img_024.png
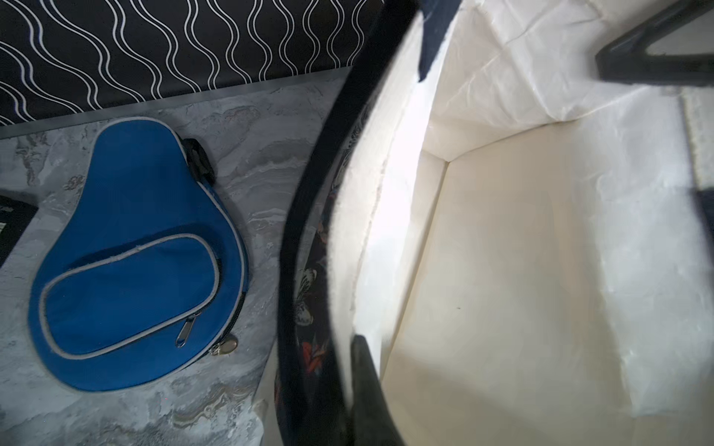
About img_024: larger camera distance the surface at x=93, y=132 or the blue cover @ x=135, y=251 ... The surface at x=93, y=132.
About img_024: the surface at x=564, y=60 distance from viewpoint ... 14.1 cm.
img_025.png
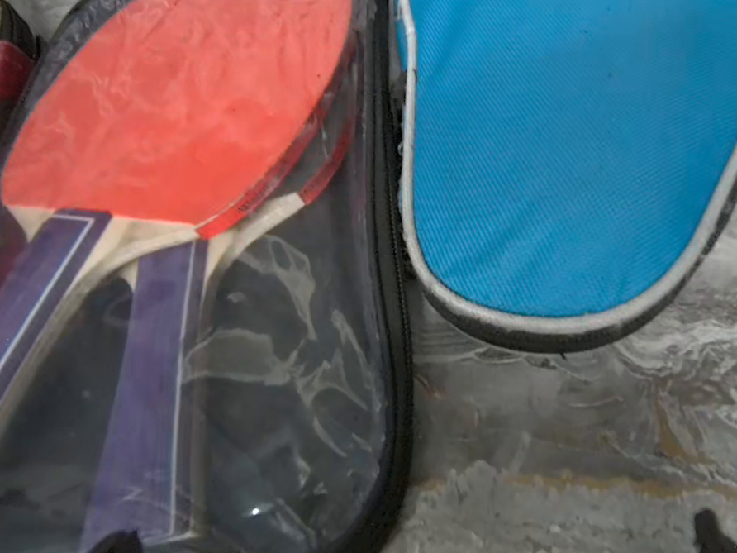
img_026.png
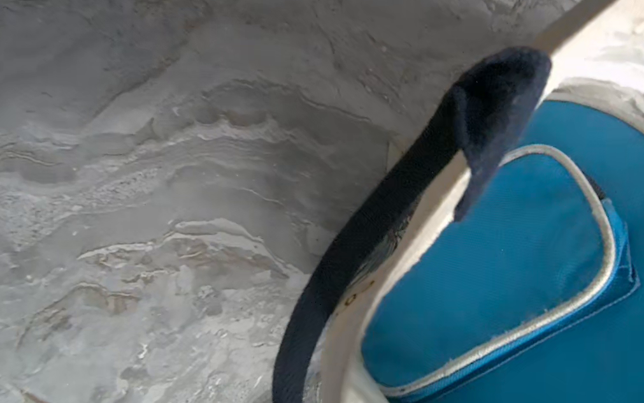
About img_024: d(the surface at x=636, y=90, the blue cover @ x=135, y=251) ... 41.3 cm.
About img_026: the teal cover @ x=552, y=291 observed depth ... 16.0 cm.
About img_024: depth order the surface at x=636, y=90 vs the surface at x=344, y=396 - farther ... The surface at x=636, y=90.
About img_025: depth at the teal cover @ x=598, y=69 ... 17.5 cm.
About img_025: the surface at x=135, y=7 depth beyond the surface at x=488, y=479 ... 11.7 cm.
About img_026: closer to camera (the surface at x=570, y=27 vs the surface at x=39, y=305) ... The surface at x=570, y=27.
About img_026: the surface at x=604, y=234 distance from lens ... 15.9 cm.
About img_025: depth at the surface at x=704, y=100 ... 16.2 cm.
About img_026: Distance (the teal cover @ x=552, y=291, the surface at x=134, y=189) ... 26.6 cm.
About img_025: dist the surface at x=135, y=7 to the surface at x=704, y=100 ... 25.3 cm.
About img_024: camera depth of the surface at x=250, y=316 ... 29.4 cm.
